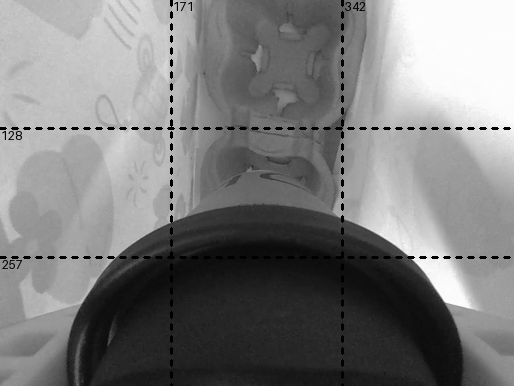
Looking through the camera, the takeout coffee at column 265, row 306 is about 2.0 inches away.
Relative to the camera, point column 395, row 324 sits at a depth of 2.3 inches.
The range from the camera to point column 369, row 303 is 2.3 inches.
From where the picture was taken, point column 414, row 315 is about 2.6 inches away.
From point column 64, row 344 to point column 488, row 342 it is 3.6 inches.
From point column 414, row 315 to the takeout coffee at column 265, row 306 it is 1.4 inches.
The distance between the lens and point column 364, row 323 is 2.1 inches.
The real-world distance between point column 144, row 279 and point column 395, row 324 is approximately 1.9 inches.
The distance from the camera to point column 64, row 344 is 2.6 inches.
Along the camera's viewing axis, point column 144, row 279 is 2.5 inches out.
